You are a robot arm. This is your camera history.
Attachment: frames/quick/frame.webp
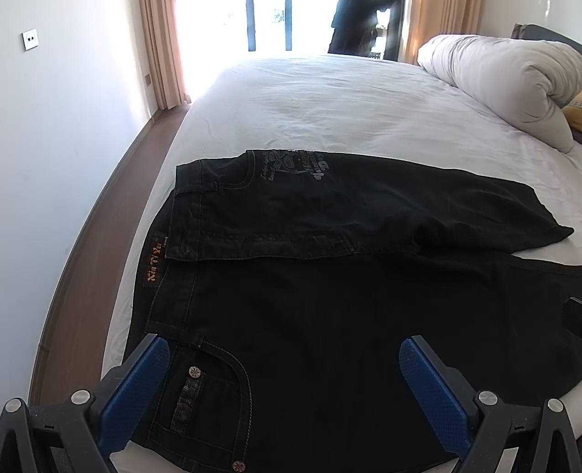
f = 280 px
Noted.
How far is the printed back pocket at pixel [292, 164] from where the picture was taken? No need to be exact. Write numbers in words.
forty-four centimetres
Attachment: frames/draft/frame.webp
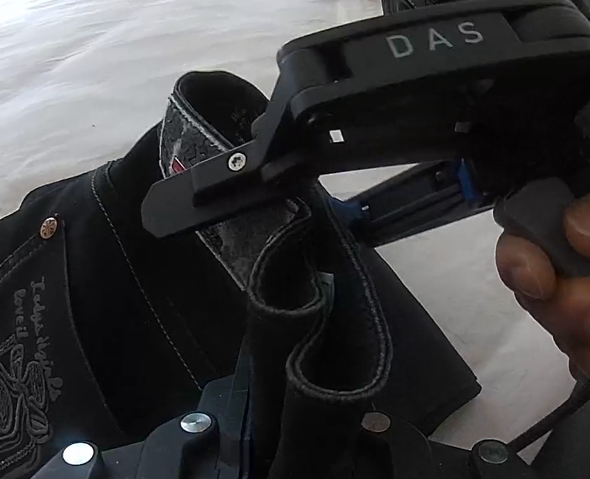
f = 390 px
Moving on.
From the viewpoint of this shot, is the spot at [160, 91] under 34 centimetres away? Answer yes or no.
no
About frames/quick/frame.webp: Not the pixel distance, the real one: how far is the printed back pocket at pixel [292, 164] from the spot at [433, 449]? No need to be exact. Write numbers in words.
forty-two centimetres
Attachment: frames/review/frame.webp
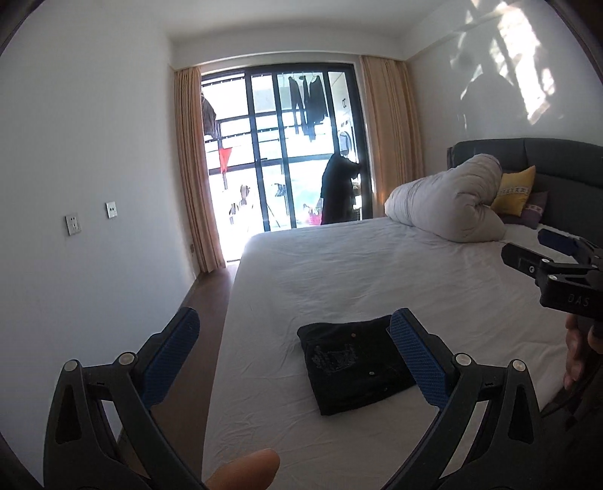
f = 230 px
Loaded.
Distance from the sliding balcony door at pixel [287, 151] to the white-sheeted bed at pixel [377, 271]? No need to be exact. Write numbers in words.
two hundred sixty-two centimetres
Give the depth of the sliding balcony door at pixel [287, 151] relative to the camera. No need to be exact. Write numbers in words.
three hundred nine centimetres
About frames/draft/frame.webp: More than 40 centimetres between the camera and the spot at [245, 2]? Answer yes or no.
yes
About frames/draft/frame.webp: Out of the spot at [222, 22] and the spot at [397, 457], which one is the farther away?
the spot at [222, 22]
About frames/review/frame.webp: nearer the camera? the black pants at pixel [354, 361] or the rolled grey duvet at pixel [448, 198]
the black pants
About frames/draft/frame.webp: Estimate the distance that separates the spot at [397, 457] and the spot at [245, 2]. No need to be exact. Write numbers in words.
ninety-two centimetres
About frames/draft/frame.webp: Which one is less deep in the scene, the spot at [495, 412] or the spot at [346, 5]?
the spot at [495, 412]
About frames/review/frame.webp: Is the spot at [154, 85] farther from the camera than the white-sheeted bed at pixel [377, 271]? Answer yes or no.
yes
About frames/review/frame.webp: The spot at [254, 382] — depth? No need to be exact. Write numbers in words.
forty-six centimetres
